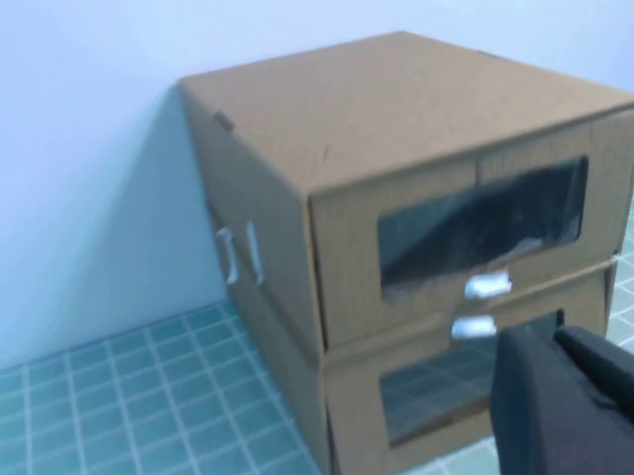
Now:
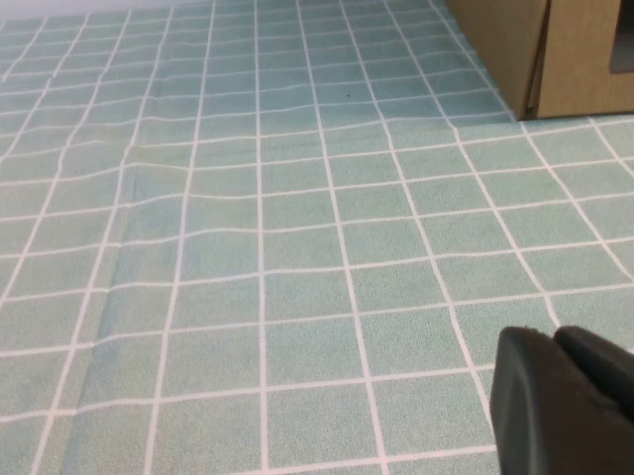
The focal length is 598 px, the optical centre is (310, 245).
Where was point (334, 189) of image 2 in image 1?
out of view
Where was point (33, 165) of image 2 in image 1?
out of view
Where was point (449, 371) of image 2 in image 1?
out of view
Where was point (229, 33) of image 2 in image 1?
[46, 413]
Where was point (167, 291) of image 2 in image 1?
out of view
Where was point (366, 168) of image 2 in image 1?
out of view
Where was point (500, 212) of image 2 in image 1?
out of view
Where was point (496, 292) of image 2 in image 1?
out of view
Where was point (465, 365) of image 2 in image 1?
out of view
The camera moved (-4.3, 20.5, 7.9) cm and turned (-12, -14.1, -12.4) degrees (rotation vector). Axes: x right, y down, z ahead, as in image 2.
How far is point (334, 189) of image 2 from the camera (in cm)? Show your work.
Same point in image 1: out of view, so can't triangulate
Depth by eye ≈ 38.9 cm
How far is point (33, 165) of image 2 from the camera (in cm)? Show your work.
Same point in image 1: out of view, so can't triangulate
Depth by eye ≈ 43.1 cm
